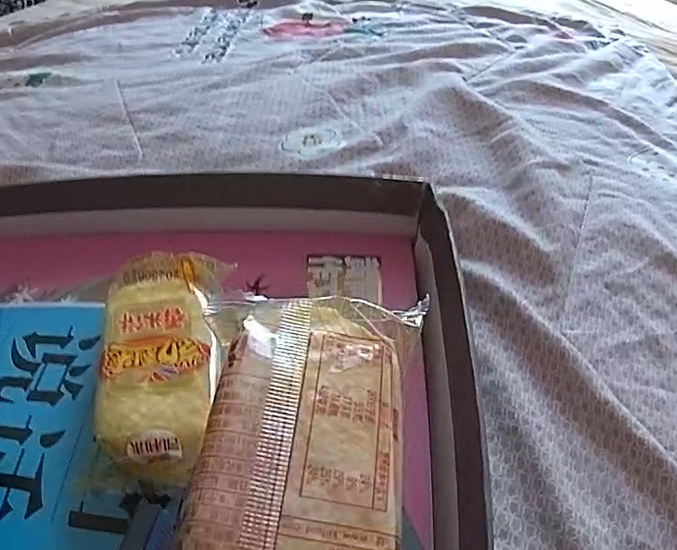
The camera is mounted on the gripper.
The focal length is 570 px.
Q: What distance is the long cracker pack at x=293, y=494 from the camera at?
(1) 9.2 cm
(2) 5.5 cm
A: (1) 9.2 cm
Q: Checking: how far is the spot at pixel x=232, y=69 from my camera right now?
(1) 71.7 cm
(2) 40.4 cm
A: (2) 40.4 cm
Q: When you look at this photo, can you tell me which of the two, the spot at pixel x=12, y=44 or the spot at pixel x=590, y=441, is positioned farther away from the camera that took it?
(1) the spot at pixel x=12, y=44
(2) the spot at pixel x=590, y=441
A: (1) the spot at pixel x=12, y=44
